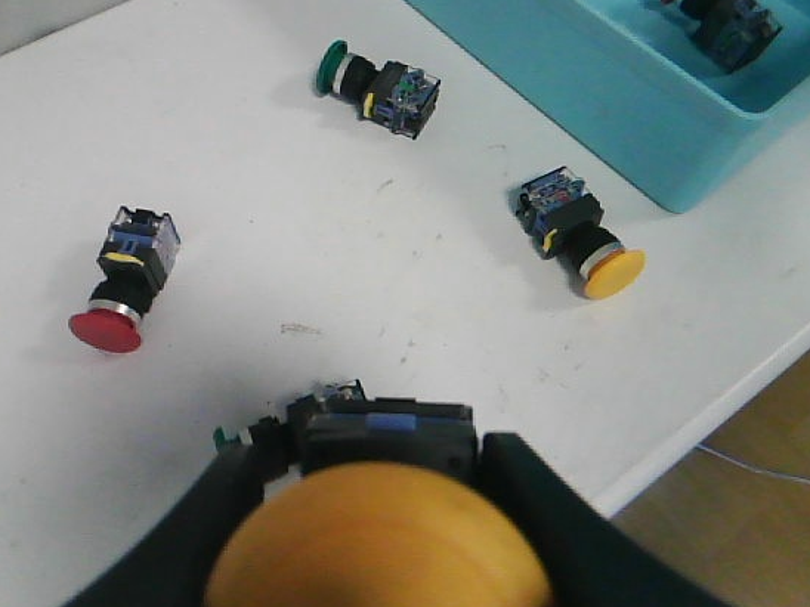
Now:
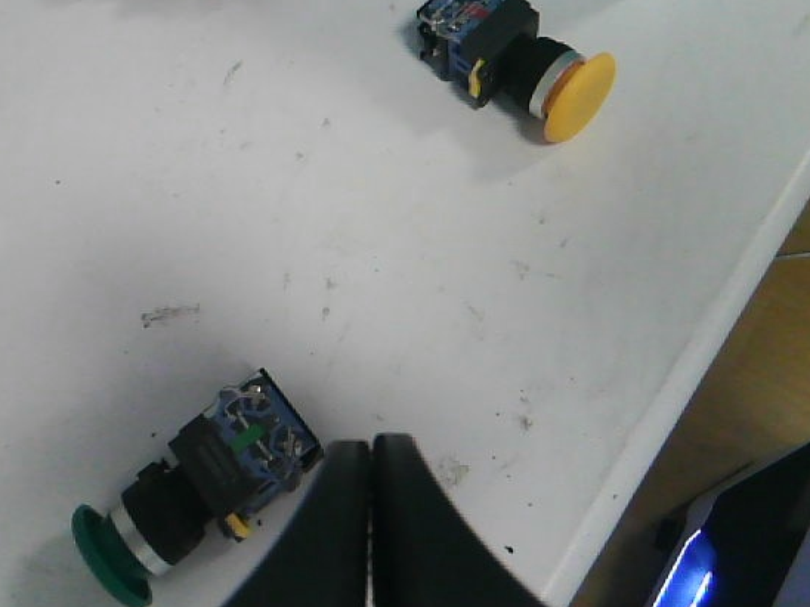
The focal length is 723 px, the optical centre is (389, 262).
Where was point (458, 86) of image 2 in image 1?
[536, 241]
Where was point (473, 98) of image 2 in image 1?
[544, 251]
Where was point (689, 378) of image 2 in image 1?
[636, 484]
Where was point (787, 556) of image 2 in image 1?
out of view
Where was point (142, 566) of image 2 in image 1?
hidden
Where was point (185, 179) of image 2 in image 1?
[335, 245]
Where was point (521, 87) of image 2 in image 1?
[577, 255]
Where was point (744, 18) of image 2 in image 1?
[747, 256]
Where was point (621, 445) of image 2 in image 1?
hidden
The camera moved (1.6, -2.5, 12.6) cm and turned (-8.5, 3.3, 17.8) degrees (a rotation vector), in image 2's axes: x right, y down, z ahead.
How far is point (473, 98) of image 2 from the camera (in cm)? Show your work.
Match in image 1: (544, 251)
Lens distortion: small
With the camera's turn undone = (544, 251) rotated by (8.5, -3.3, -17.8) degrees = (476, 104)
Parallax in y = 104 - 98 = 6 px, too small to triangulate
Estimated depth ≈ 30.3 cm
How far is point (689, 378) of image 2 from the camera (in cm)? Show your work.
Match in image 1: (636, 484)
Lens distortion: small
With the camera's turn undone = (636, 484) rotated by (8.5, -3.3, -17.8) degrees = (622, 295)
Parallax in y = 295 - 378 = -83 px
Pixels from centre = 295 - 262 = 33 px
Depth = (focal length · move down - pixels from centre · move ahead) / parallax = (723 · (-2.5) - 33 · 12.6) / (-83) = (-1807.5 - 415.8) / (-83) = -2223.3 / (-83) = 26.8 cm
